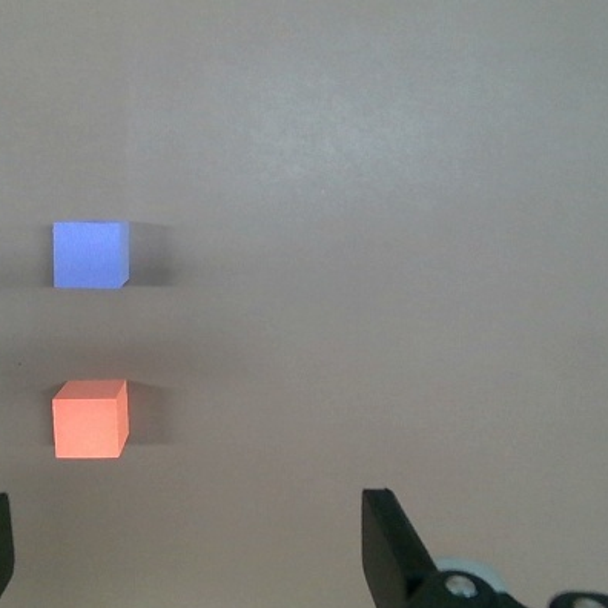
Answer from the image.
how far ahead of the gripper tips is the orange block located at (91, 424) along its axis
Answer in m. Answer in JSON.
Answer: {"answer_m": 0.397}
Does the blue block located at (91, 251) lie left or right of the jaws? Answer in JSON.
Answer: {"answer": "left"}
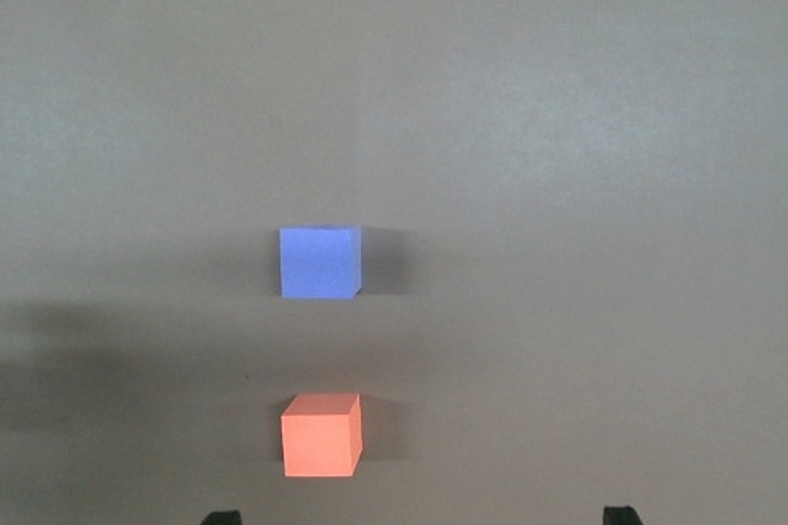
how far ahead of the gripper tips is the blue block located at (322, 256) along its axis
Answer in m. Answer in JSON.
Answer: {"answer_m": 0.367}
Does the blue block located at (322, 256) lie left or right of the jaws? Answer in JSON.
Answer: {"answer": "left"}
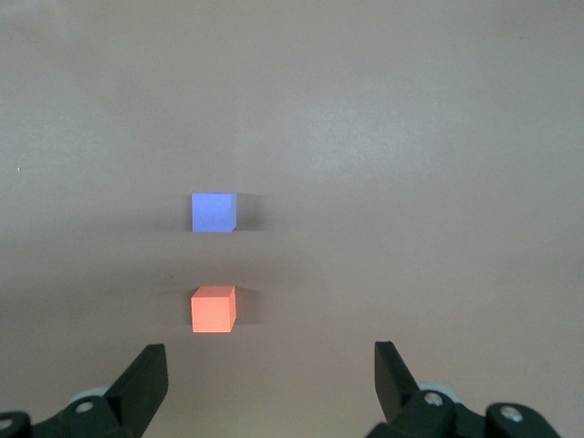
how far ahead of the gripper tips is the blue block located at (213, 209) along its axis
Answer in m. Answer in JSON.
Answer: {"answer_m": 0.393}
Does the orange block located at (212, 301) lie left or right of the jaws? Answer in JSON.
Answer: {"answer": "left"}
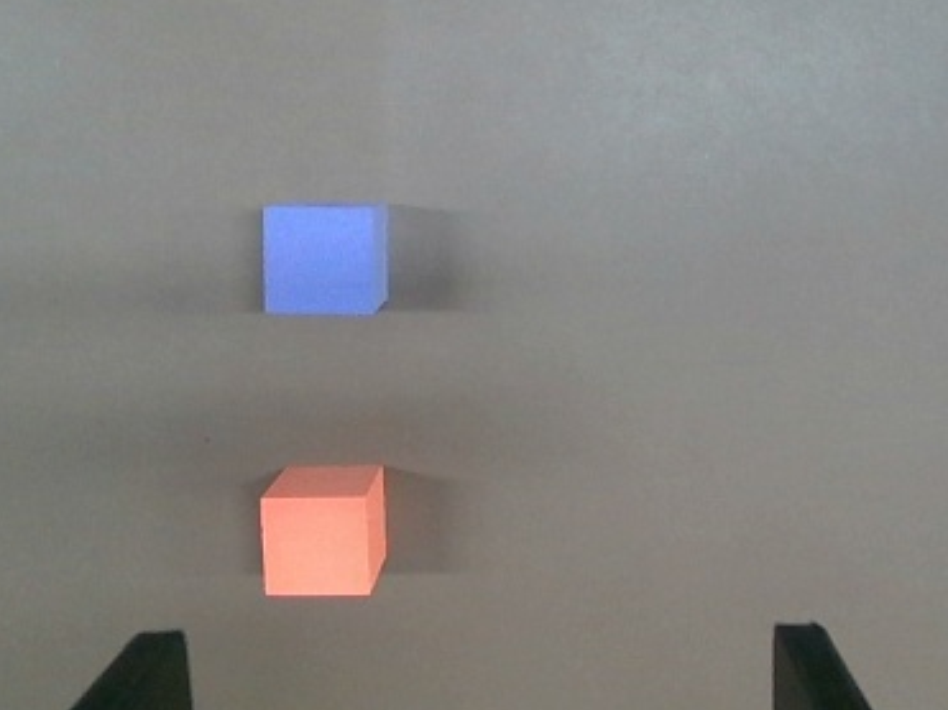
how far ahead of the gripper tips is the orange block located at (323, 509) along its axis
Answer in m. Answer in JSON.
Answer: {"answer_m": 0.399}
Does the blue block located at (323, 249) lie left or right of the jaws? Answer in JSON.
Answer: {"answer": "left"}
